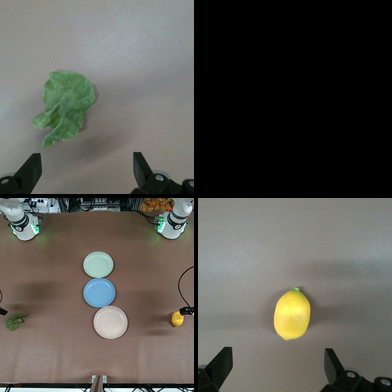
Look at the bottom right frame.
### Given the gripper's current pointing direction, how far ahead of the fingertips is the lemon @ column 291, row 315, in m? Roughly is fine. Digits only.
0.09

### In which lateral direction, left or right, does the lemon @ column 291, row 315 sit relative to the gripper?
right

